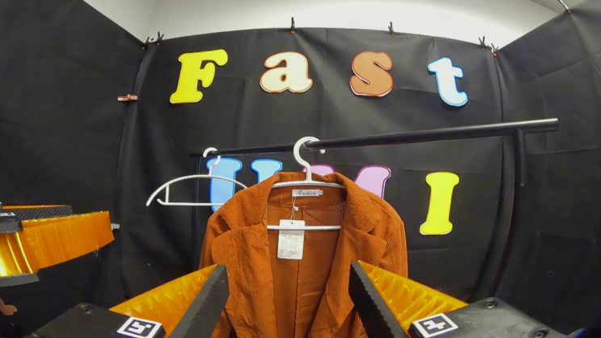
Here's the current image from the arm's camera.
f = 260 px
**Question:** For this image, determine the depth of the white paper tag at column 290, row 243. I need it in cm.
**Answer:** 48.0 centimetres.

**Question:** For this image, determine the depth of point column 403, row 71. I need it in cm.
**Answer:** 101.1 centimetres.

**Question:** For this image, determine the depth of the small woven neck label at column 308, row 193. I need it in cm.
**Answer:** 48.9 centimetres.

**Question:** For this image, determine the depth of the orange jacket at column 300, row 287. I need it in cm.
**Answer:** 47.2 centimetres.

